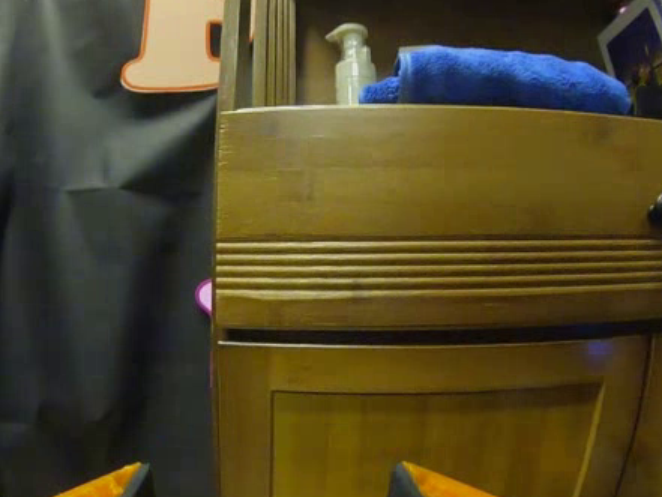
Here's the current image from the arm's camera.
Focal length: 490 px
When the blue towel at column 502, row 78 and the pump bottle at column 350, row 63 are compared by camera distance, the farther is the pump bottle.
Point column 404, row 422 is at a depth of 26 cm.
From where the picture was taken, point column 382, row 299 is about 26 cm away.
The range offset of point column 147, row 256 beyond point column 273, row 340 is 32 cm.
The camera is separated from point column 407, row 204 by 27 cm.
The range from the camera to point column 601, row 301 is 26 cm.
As far as I can tell, point column 156, row 99 is 64 cm from the camera.
